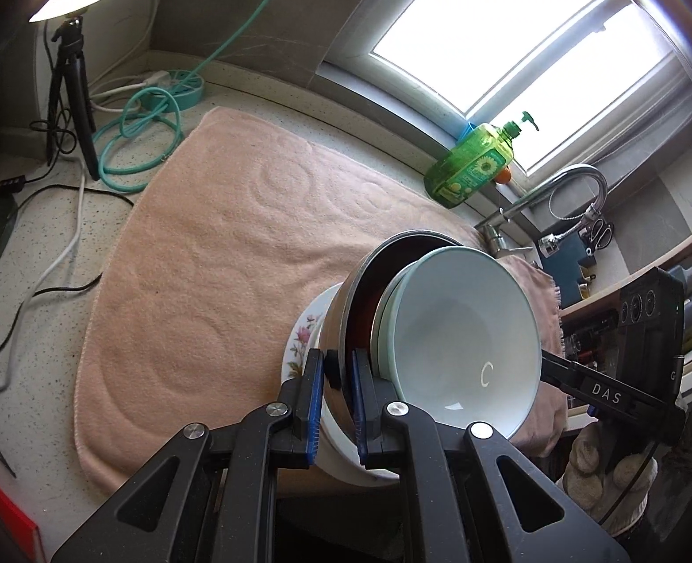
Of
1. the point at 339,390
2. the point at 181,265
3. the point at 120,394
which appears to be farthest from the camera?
the point at 181,265

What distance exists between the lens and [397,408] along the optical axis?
7.6 cm

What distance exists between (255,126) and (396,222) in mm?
247

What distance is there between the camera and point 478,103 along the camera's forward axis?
0.521m

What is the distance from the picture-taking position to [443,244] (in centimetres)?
16.3

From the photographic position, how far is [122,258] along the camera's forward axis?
0.178 m

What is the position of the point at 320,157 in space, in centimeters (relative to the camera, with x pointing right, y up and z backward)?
(-3.7, 17.9, -36.4)

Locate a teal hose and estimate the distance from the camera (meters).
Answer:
(137,138), 0.257 meters

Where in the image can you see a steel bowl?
[341,311]

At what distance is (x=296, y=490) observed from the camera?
182mm

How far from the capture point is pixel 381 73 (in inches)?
18.55

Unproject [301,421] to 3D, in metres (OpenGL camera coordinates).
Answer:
(-0.013, -0.040, -0.071)

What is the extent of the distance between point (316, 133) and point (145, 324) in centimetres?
42.4

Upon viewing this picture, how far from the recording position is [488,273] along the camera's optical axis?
148mm

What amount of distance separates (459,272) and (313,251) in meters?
0.172

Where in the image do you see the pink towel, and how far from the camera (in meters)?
[213, 258], 0.228 meters

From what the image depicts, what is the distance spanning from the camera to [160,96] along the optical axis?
267mm

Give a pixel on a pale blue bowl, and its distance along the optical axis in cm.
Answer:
(460, 324), 15.2 cm

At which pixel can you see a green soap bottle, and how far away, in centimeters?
(474, 162), 44.6 centimeters

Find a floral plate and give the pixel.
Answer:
[301,337]

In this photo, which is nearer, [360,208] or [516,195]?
[360,208]

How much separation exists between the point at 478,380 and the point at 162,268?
257 millimetres

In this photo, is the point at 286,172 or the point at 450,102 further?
the point at 450,102
